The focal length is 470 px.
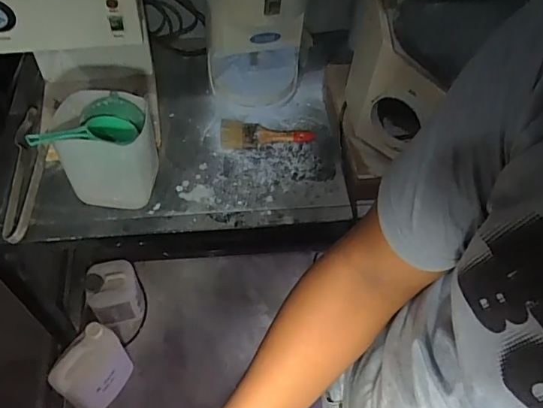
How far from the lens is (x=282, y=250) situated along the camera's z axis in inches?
58.68

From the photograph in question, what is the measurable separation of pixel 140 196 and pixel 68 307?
0.704m

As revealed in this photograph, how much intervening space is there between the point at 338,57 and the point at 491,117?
99.1 centimetres

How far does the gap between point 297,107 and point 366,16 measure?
0.291 meters

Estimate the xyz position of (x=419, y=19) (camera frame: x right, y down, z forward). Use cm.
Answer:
(23.2, -28.9, 74.3)

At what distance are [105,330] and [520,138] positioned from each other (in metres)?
1.111

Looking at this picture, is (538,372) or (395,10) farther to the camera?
(395,10)

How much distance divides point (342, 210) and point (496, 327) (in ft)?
1.970

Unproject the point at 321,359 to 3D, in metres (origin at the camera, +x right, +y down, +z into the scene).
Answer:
(0.048, 0.151, 0.458)

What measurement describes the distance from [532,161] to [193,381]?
130.8cm

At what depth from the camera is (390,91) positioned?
80.3 centimetres

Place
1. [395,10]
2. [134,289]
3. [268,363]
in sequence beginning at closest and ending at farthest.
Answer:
[268,363] < [395,10] < [134,289]

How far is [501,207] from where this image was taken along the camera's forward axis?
0.289 meters

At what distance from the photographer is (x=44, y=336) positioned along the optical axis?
1.153m

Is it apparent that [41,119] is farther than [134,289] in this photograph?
No

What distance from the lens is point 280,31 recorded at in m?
0.903

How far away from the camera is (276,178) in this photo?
3.083ft

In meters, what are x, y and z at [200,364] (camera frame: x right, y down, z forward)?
(-0.217, 0.485, 1.421)

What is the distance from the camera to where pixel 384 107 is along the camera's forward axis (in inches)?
32.65

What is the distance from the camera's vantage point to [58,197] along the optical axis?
879 millimetres

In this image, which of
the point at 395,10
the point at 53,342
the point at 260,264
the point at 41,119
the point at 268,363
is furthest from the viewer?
the point at 260,264

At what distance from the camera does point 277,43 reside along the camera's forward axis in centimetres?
95.2

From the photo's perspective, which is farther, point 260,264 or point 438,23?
point 260,264
